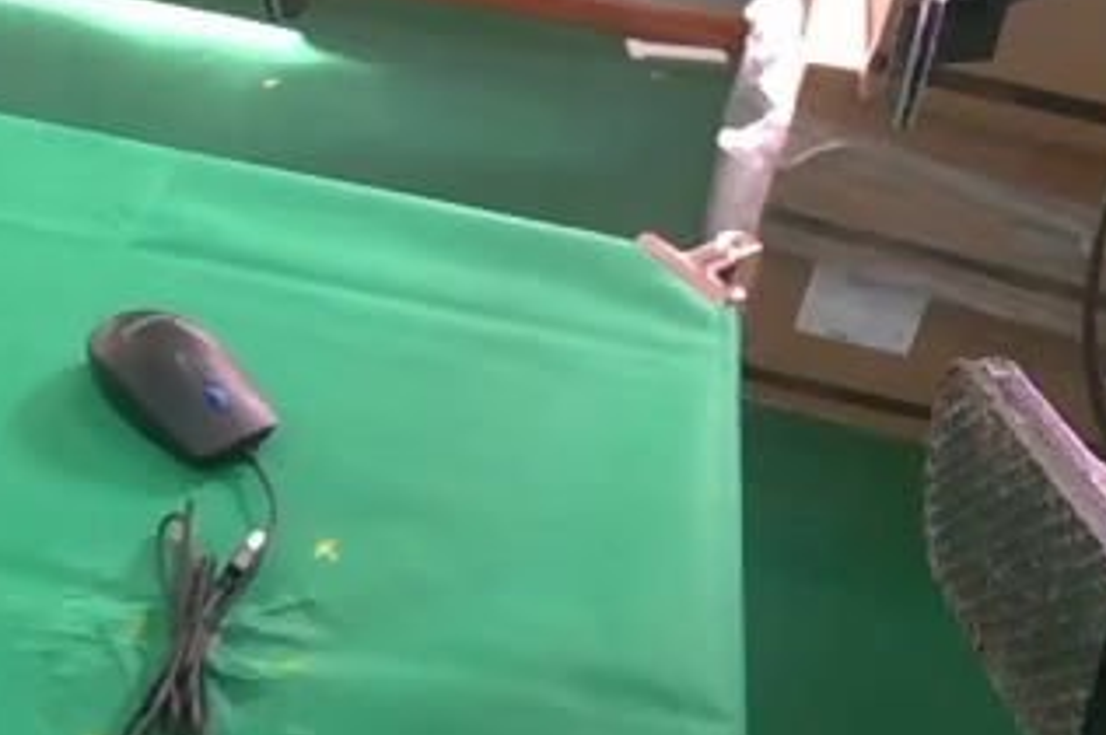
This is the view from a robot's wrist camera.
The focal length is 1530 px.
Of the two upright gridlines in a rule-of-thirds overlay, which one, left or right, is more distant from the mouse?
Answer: Right.
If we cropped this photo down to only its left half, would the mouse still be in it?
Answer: Yes.
